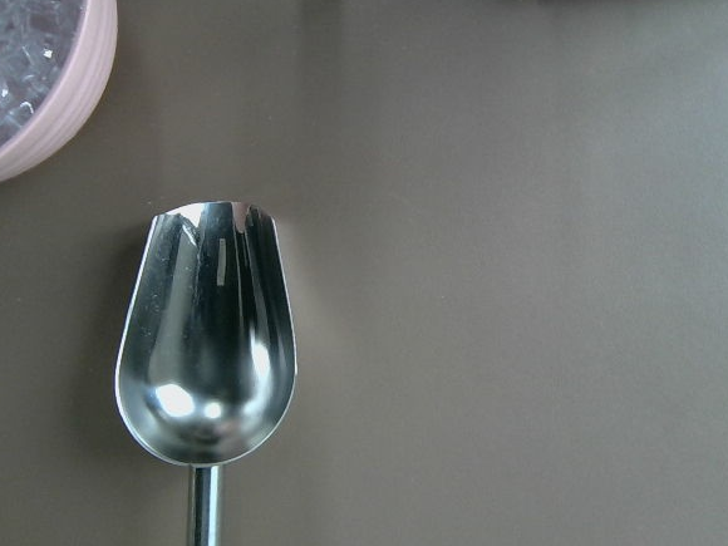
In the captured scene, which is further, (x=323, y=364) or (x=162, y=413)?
(x=323, y=364)

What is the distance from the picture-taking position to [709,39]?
34.0 cm

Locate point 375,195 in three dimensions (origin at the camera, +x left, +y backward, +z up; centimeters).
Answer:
(-0.7, -34.7, 4.6)

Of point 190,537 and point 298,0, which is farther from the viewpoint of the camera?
point 298,0

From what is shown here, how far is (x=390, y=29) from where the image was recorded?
0.35 metres

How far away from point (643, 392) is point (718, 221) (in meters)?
0.11

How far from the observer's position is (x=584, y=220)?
0.34m

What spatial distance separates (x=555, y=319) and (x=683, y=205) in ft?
0.33

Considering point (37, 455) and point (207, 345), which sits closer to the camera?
point (207, 345)

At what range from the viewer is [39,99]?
288 mm

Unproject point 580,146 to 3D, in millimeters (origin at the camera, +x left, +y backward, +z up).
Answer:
(-128, -343, 75)

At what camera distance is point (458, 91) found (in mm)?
345

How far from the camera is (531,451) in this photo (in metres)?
0.34

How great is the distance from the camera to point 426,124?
0.34 m

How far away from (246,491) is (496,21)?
1.042ft

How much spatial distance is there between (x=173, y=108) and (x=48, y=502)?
0.25m

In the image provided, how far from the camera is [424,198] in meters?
0.35

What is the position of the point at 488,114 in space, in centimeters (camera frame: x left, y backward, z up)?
(-7.4, -34.4, 9.4)

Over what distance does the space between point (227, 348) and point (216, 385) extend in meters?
0.02

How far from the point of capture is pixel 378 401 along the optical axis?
347 millimetres

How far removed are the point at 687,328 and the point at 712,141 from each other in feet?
0.36
